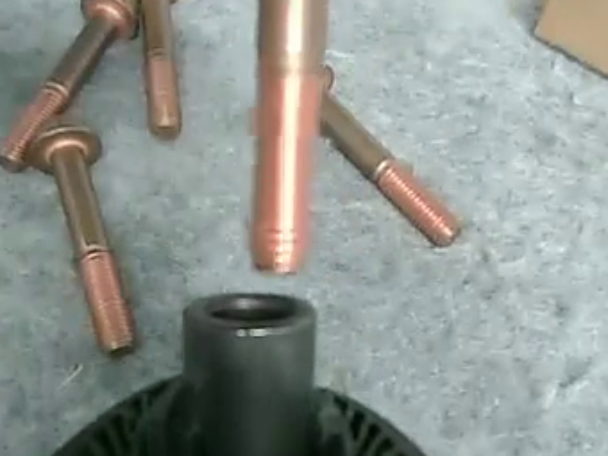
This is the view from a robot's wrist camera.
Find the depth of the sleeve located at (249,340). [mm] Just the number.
108
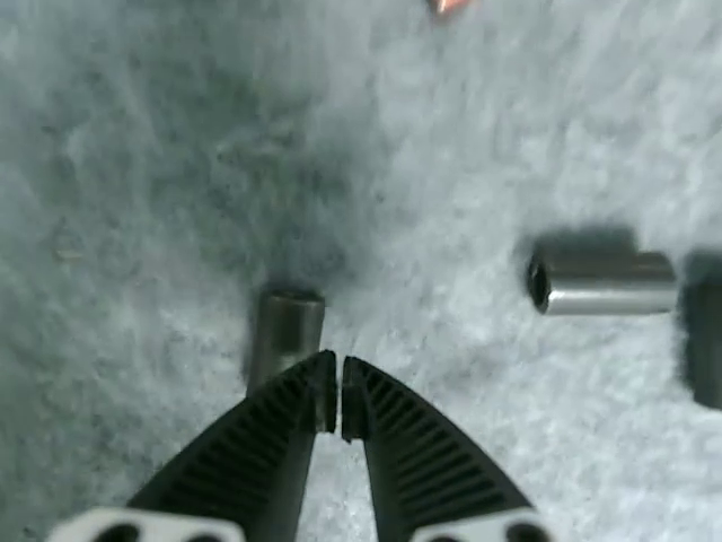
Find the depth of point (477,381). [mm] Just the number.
148
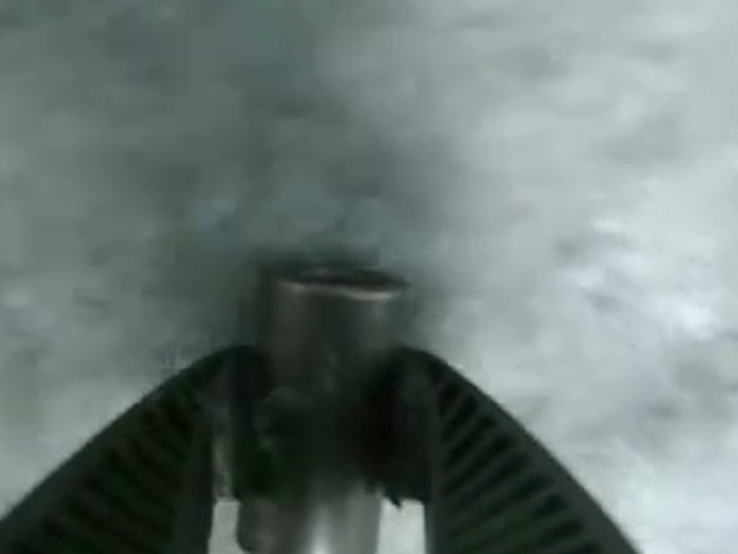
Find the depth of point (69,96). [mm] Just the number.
119
